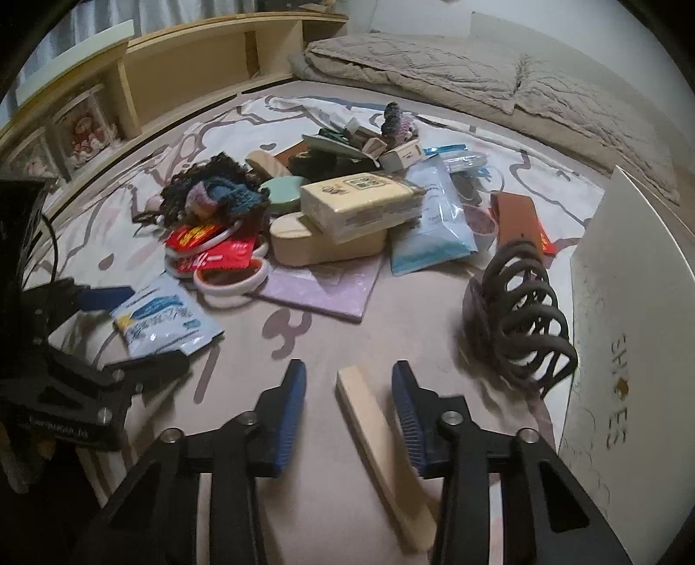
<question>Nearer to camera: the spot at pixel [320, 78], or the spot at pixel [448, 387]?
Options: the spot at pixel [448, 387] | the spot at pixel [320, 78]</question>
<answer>the spot at pixel [448, 387]</answer>
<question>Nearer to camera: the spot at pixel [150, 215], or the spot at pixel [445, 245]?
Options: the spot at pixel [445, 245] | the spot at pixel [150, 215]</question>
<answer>the spot at pixel [445, 245]</answer>
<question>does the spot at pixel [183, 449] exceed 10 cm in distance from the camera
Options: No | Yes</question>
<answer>No</answer>
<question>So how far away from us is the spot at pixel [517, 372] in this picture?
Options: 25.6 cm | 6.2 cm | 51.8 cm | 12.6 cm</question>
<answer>12.6 cm</answer>
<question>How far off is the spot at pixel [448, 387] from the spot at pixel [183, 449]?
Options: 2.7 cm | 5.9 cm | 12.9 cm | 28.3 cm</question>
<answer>12.9 cm</answer>
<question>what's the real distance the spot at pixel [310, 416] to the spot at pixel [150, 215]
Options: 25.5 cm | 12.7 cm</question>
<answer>25.5 cm</answer>
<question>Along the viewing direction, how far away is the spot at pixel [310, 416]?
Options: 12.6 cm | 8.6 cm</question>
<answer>12.6 cm</answer>
